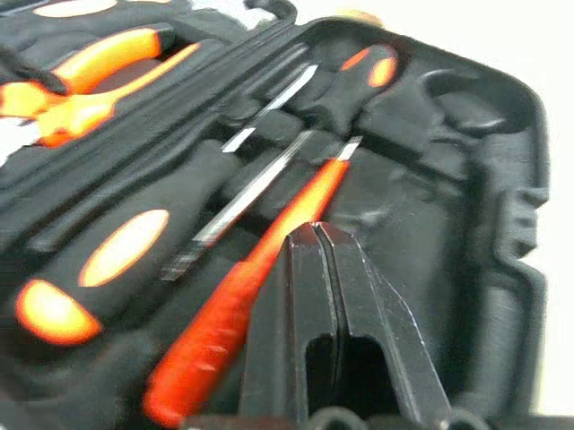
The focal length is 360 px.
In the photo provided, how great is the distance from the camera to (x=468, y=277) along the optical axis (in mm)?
117

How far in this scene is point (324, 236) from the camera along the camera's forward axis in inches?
3.30

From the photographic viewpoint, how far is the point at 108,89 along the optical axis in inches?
5.99

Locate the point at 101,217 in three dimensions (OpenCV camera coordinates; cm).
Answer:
(-5.6, 0.0, 10.8)

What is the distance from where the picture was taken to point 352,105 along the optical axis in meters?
0.165

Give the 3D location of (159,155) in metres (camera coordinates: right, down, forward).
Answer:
(-0.045, -0.022, 0.127)

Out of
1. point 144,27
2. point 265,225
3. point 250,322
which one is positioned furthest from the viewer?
point 144,27

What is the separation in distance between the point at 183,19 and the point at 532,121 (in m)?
0.188

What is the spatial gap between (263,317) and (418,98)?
0.153 meters

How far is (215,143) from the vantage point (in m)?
0.133

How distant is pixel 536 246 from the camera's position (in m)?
0.112

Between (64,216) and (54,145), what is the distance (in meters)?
0.038

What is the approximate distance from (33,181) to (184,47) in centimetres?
11.3

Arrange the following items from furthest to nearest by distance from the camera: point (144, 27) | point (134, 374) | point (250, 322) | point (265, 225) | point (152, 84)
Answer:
point (144, 27)
point (152, 84)
point (265, 225)
point (134, 374)
point (250, 322)

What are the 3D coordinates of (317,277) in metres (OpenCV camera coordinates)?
(0.006, 0.011, 0.066)

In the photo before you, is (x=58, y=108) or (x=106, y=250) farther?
(x=58, y=108)

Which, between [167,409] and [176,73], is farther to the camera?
[176,73]

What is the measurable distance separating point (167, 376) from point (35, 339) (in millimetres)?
36

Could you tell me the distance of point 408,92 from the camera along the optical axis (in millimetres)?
177

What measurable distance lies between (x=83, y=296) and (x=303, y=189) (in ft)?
0.249

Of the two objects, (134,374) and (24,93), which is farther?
(24,93)

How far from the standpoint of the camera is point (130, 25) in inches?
7.08

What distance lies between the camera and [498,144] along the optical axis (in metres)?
0.156
